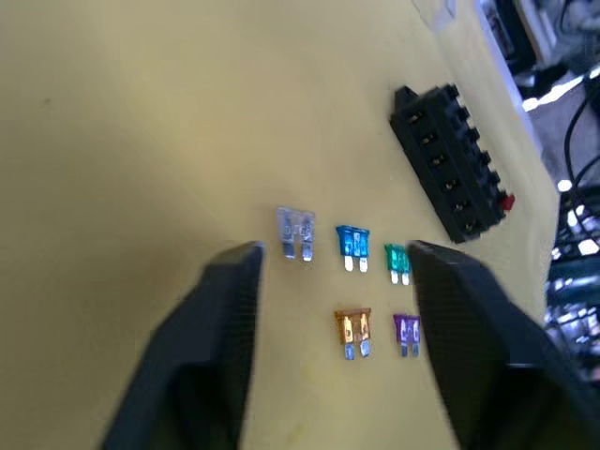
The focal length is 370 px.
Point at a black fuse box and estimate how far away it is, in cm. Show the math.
Position in the image: (434, 133)
Endpoints: (416, 94), (488, 228)
Size in the image = sqrt((488 - 416)^2 + (228 - 94)^2) = 152 px
Physical size: about 9.4 cm
Depth = focal length * physical size / size in the image = 370 * 9.4 / 152 = 22.9 cm
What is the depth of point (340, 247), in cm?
15.2
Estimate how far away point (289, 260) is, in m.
0.129
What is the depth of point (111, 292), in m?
0.085
